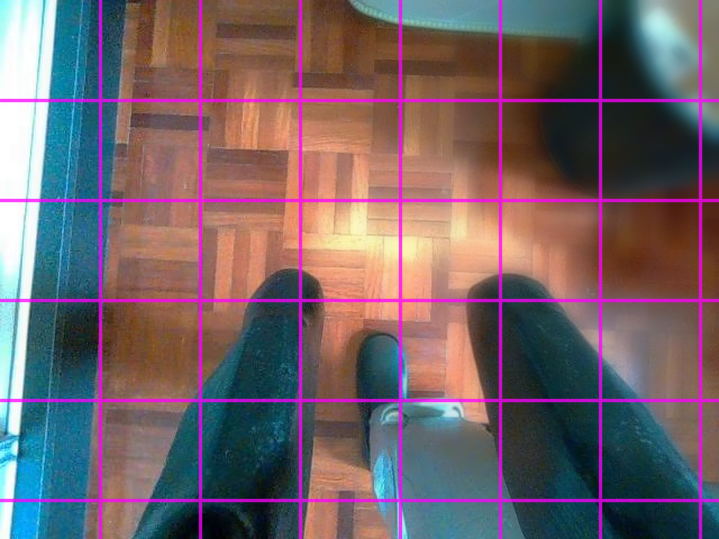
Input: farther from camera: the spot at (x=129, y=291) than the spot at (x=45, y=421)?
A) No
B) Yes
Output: B
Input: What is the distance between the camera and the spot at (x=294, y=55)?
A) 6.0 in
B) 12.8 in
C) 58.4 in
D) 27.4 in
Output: D
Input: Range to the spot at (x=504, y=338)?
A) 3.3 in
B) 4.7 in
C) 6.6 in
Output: A
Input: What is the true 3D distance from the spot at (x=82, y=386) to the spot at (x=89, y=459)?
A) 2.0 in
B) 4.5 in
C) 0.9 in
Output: B
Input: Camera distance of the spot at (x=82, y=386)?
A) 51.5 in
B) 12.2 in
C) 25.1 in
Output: C
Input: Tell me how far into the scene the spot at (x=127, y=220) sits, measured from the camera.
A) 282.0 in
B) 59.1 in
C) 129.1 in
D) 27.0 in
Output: D
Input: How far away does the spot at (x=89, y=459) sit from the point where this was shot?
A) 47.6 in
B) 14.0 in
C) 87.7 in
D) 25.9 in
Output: D
